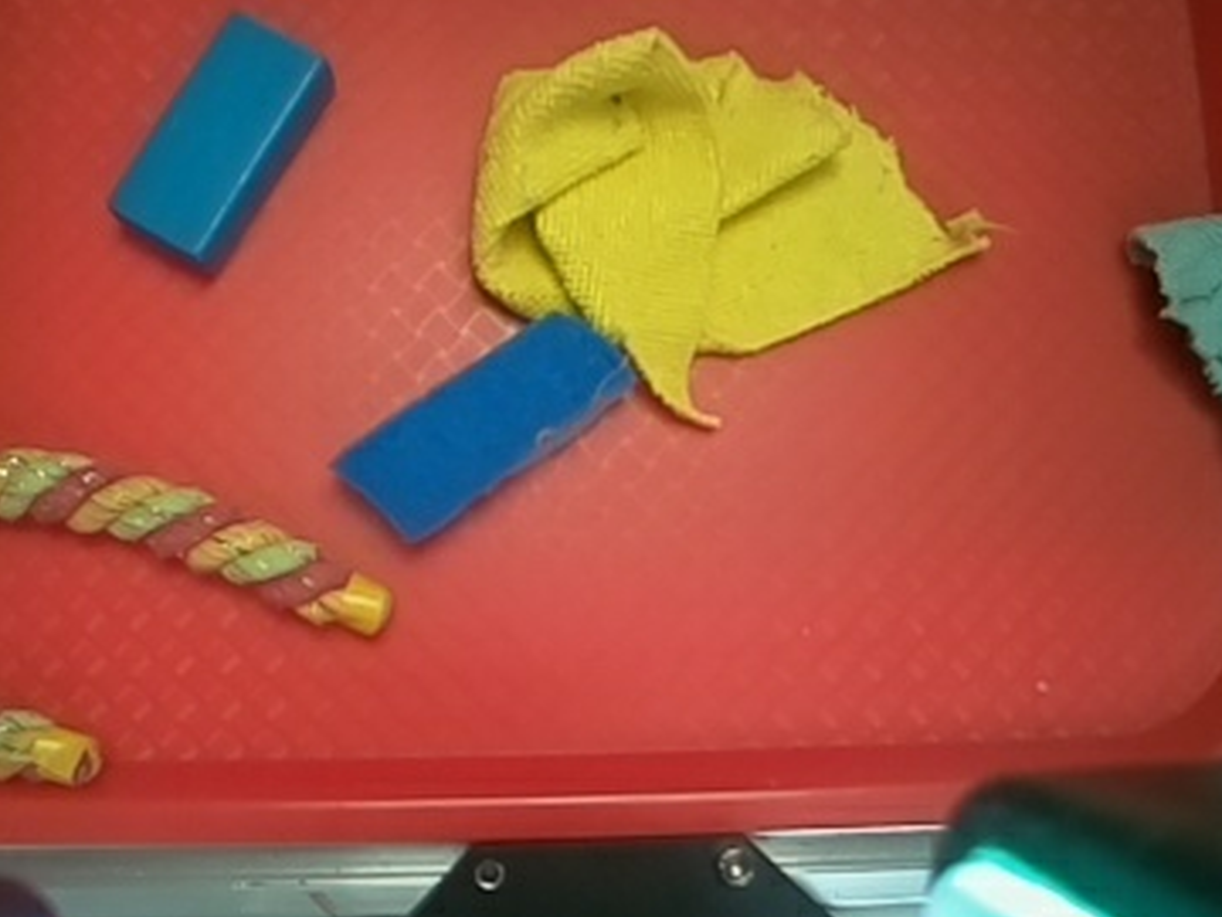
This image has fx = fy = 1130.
Question: In the camera image, the blue sponge is absent from which side of the blue block located at column 225, row 134: right or left?
A) right
B) left
Answer: B)

Question: If a caption for this image read 'the blue sponge is on the right, the blue block located at column 225, row 134 is on the left', would the caption contain an error?
A) yes
B) no
Answer: B)

Question: Which vertical edge of the picture, left or right, is nearest to the red tray located at column 989, row 640?
A) right
B) left
Answer: A)

Question: To drag a selection box from the center of the blue sponge to the center of the blue block located at column 225, row 134 in top-origin pixel coordinates, would the y displacement be positive or negative?
A) negative
B) positive
Answer: A)

